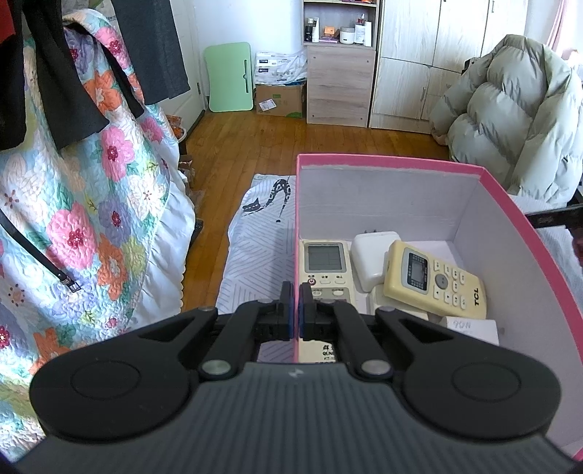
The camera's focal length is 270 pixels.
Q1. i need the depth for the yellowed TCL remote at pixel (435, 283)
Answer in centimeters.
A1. 21.7 centimeters

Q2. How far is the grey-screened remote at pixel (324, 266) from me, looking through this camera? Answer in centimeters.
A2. 25.9 centimeters

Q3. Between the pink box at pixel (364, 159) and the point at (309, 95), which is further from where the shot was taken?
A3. The point at (309, 95)

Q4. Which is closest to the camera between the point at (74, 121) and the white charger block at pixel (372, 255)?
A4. The white charger block at pixel (372, 255)

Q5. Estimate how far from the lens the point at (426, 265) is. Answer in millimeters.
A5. 226 millimeters

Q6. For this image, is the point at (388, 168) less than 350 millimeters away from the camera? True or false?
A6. True

